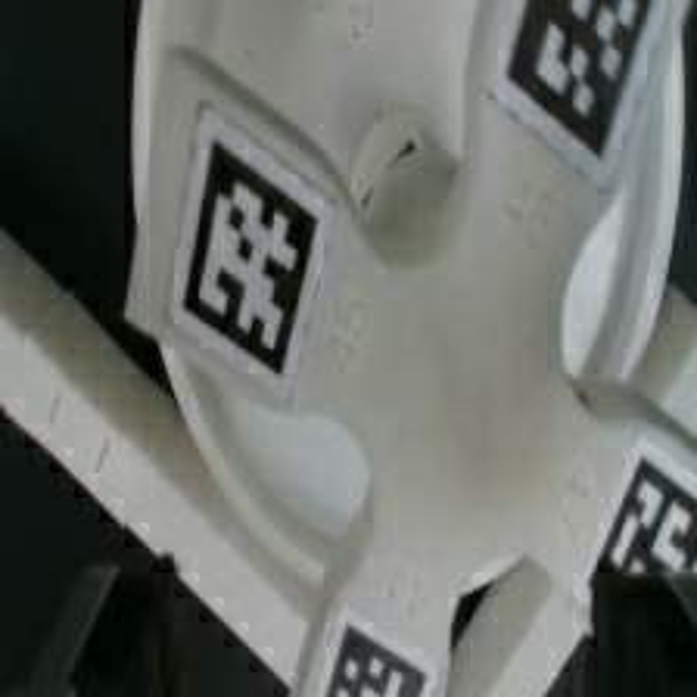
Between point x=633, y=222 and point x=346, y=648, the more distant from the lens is point x=633, y=222.
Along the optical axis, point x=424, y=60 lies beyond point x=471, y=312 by 94 mm.
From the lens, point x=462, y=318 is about 92 mm away.
